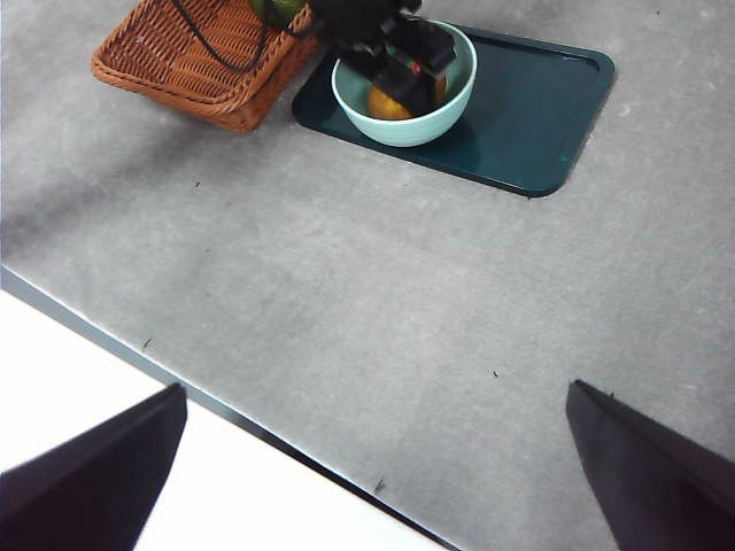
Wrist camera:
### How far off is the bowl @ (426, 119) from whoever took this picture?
39.3 cm

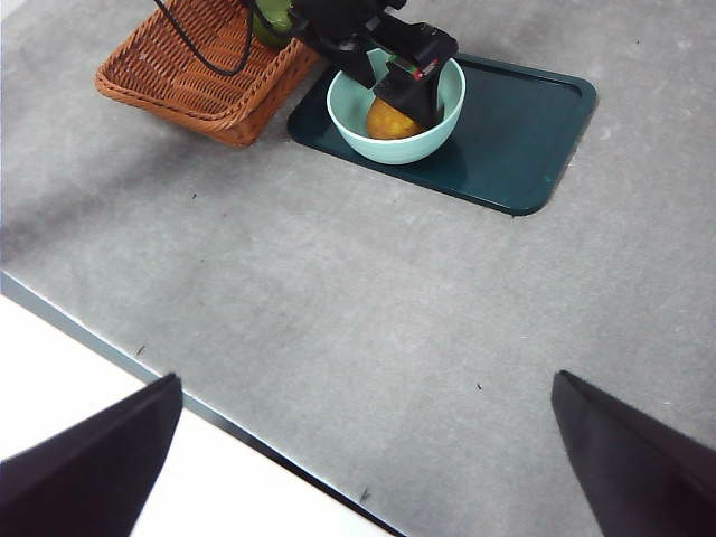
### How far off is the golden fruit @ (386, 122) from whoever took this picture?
43.6 cm

